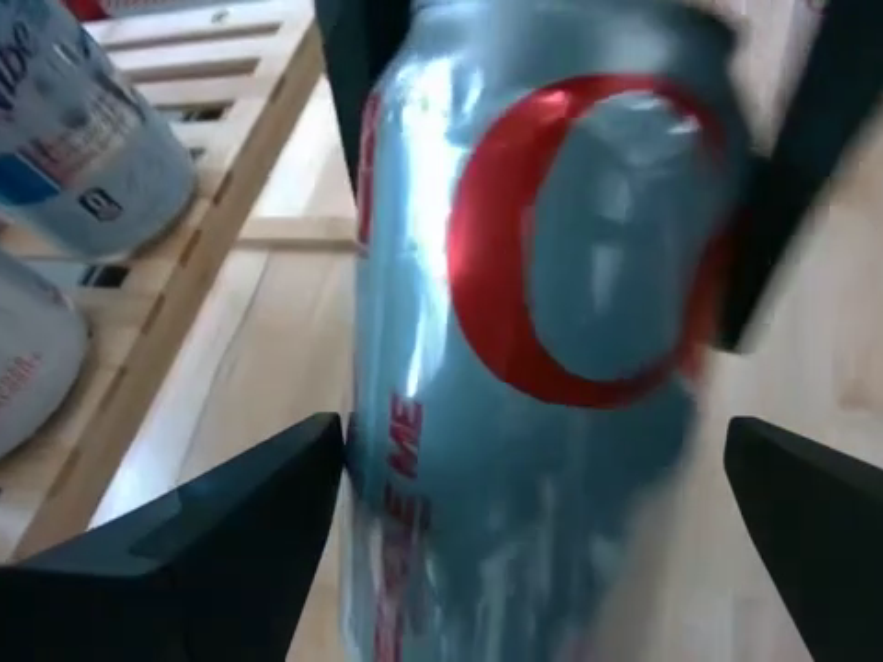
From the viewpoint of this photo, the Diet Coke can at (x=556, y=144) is 7 centimeters away.
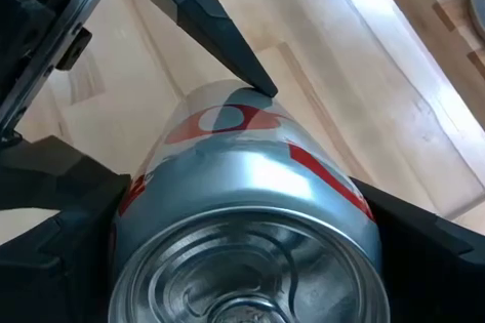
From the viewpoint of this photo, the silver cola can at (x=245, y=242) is 7 centimeters away.
